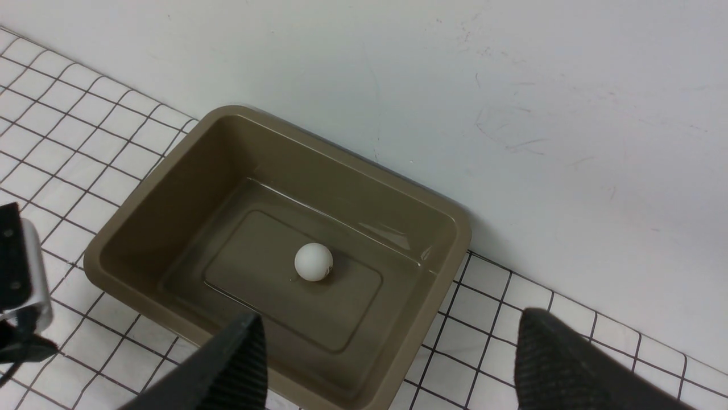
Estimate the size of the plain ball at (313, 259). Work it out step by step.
True size ~ 4.0 cm
Edges: (313, 242), (313, 281)
Size in the image = 281 - 242 = 39 px
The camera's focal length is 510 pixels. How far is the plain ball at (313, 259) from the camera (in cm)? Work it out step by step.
Depth = focal length * true size / size in the image = 510 * 4.0 / 39 = 52.3 cm
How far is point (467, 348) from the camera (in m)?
0.540
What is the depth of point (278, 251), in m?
0.584
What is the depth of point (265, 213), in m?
0.608
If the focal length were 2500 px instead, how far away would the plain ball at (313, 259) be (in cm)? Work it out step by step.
Depth = focal length * true size / size in the image = 2500 * 4.0 / 39 = 256.4 cm
